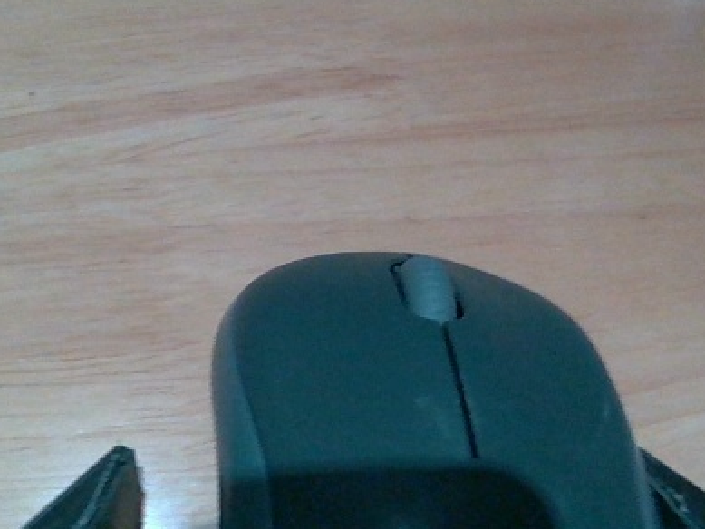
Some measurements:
depth reading for the spot at (60, 426) (millimetres) ... 107
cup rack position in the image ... Can't see any cup rack.
depth reading for the mouse near (419, 397) (millimetres) ... 86
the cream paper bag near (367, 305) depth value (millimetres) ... Not visible.
